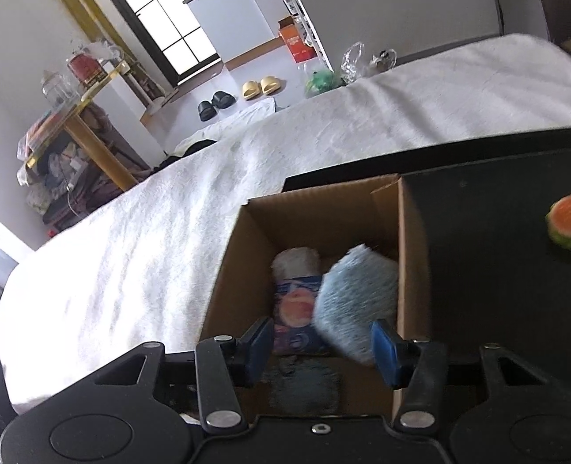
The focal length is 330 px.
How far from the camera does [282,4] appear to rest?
194.6cm

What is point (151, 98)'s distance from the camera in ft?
8.93

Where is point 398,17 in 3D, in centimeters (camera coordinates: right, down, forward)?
(44.8, -91.7, 111.5)

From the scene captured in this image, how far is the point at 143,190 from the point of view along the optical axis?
0.68 meters

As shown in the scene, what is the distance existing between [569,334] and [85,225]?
94.6cm

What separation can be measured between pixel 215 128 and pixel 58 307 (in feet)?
4.34

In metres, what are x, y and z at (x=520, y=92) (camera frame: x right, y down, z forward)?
(0.317, -0.200, 0.339)

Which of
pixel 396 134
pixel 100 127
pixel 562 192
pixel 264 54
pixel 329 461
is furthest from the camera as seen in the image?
pixel 264 54

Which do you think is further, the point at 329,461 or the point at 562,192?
the point at 562,192

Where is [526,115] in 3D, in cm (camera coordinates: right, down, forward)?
(29.8, -15.4, 31.5)

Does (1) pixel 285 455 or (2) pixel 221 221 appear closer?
(1) pixel 285 455

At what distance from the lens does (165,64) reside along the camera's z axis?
2.64 m

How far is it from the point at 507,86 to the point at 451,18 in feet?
3.67

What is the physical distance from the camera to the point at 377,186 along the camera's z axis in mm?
243

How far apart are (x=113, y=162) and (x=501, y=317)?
1.24 m

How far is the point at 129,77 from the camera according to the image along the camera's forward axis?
8.004 ft

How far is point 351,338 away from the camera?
19.3 cm

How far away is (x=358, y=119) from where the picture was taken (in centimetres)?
47.1

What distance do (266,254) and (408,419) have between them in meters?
0.26

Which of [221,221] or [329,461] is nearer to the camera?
[329,461]

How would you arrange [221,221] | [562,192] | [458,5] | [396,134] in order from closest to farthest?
1. [562,192]
2. [396,134]
3. [221,221]
4. [458,5]

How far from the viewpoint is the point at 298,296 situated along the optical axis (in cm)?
27.7

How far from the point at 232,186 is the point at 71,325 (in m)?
0.42
